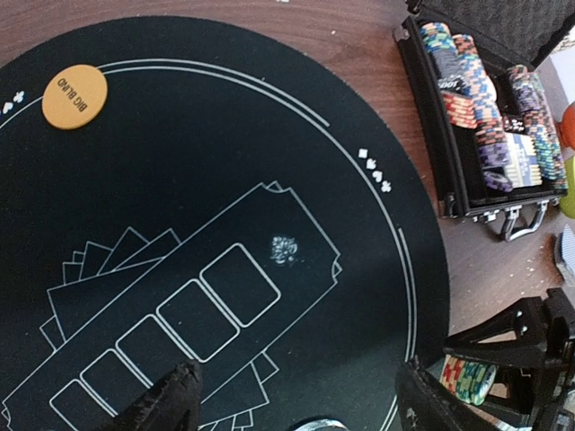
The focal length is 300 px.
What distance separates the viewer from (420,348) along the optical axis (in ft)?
0.76

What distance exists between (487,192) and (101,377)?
0.35 m

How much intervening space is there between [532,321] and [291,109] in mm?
233

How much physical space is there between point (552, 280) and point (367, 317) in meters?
0.37

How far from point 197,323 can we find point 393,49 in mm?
302

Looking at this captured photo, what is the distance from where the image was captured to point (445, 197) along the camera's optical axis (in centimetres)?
24.8

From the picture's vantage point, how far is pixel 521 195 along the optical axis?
0.26m

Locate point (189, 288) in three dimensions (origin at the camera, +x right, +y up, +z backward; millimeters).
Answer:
(-65, -39, -173)

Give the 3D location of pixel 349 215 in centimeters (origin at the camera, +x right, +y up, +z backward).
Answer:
(3.9, 0.7, -21.8)

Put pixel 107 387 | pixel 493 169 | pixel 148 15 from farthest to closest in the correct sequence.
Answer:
pixel 493 169 > pixel 148 15 > pixel 107 387

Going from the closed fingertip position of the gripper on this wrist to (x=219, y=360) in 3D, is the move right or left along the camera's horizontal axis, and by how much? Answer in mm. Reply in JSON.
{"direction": "left", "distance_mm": 49}

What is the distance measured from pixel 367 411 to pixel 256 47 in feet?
0.99

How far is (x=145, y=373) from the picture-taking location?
157 millimetres

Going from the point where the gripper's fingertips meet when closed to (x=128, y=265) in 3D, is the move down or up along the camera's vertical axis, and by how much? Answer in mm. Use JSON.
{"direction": "up", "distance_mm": 28}

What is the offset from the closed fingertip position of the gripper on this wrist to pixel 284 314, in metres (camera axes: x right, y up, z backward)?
(-0.009, -0.007, -0.100)

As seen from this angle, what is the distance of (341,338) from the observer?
0.677 feet

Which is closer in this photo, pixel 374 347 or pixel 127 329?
pixel 127 329

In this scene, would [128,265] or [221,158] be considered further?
[221,158]

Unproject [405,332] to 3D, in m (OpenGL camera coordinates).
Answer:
(0.090, -0.089, -0.228)

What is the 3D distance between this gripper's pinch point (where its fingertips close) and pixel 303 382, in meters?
0.12

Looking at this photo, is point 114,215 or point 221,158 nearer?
point 114,215

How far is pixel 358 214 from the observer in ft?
0.72

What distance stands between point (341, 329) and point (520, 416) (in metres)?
0.16

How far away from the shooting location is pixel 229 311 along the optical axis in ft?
0.59

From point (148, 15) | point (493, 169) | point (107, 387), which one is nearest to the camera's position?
point (107, 387)

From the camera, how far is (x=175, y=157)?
0.583 ft

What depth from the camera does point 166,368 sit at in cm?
16.2
